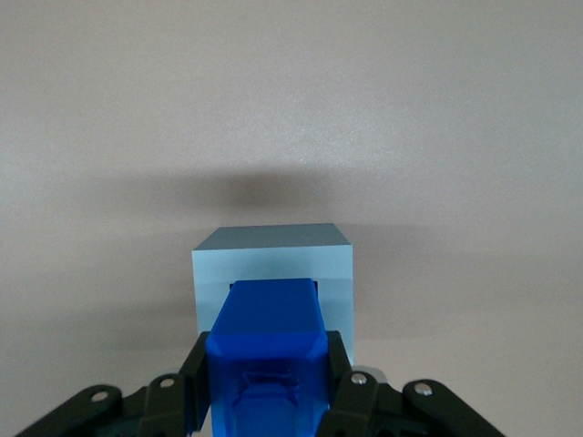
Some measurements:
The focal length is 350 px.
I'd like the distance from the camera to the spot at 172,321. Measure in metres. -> 0.285 m from the camera.
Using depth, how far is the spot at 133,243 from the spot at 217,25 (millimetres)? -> Somewhere around 177 mm.
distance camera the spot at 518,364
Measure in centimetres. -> Its depth is about 29.8 cm.
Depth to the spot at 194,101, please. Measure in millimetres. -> The camera is 263 mm from the spot at 194,101.
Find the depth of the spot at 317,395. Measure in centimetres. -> The camera is 13.2 cm from the spot at 317,395.
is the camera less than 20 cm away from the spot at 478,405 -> No.
